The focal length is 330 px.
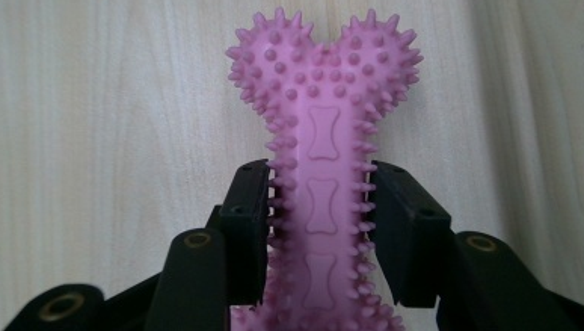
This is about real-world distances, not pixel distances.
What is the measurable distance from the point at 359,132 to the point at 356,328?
4.5 cm

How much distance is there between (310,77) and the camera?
0.079 metres

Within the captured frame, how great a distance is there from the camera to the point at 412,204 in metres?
0.070

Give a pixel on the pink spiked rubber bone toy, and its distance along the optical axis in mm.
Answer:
(322, 185), 77 mm

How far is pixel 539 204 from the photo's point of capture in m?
0.119

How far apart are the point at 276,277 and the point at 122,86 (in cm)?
10.0

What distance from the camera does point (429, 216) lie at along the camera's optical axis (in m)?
0.066

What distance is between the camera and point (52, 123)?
13.0 cm

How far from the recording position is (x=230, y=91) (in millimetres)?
127

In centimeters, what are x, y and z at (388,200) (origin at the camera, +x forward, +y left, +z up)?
(7.7, -2.3, -0.8)

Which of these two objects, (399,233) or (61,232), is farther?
(61,232)

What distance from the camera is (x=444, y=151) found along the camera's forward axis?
121mm

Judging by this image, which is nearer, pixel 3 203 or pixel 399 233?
pixel 399 233

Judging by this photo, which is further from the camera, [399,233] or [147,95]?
[147,95]

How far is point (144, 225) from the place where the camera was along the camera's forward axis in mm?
126

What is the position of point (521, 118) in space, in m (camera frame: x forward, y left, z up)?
(0.120, -0.084, 0.017)

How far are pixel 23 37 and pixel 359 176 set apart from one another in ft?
0.489

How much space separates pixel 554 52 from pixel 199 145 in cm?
13.7
